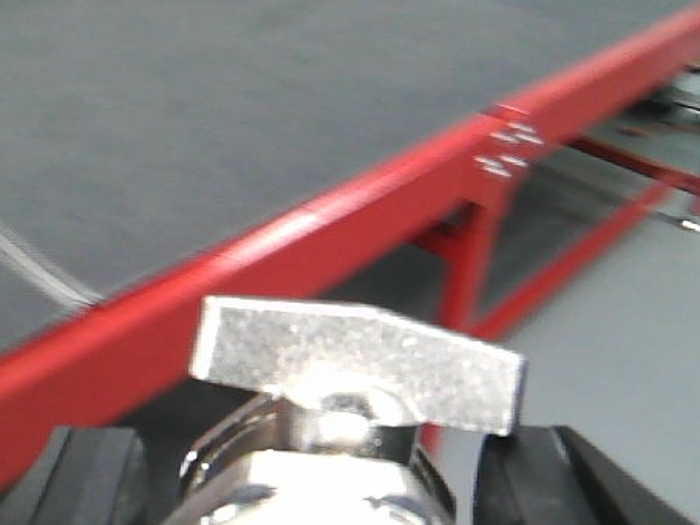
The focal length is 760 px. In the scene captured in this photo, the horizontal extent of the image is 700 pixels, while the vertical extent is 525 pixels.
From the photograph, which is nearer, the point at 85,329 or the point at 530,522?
the point at 530,522

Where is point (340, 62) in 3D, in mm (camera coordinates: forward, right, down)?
(1112, -14, -288)

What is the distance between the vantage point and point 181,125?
3.038ft

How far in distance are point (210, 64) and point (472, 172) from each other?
407 millimetres

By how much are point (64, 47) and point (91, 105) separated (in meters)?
0.208

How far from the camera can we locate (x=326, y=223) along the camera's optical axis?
30.49 inches

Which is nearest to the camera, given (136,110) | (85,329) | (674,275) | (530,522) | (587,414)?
(530,522)

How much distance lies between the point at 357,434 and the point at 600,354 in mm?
1707

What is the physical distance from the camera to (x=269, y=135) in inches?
36.20

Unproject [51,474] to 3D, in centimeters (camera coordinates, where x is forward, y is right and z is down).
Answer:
(10.2, -4.0, 2.9)

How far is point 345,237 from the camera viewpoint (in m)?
0.806

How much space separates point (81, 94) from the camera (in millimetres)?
978

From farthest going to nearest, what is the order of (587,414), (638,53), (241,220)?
(587,414) → (638,53) → (241,220)

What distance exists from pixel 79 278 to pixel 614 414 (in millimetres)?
1222

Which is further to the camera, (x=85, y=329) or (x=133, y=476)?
(x=85, y=329)

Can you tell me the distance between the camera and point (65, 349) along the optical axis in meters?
0.593

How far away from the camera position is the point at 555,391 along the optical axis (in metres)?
1.616

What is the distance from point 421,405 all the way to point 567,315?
1768 millimetres

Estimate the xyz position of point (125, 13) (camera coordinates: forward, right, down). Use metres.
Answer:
(1.235, -0.361, -0.403)

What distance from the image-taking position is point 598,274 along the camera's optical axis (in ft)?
6.389

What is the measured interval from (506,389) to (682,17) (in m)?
1.367

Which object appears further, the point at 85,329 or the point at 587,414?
the point at 587,414

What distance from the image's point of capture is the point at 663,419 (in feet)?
5.166
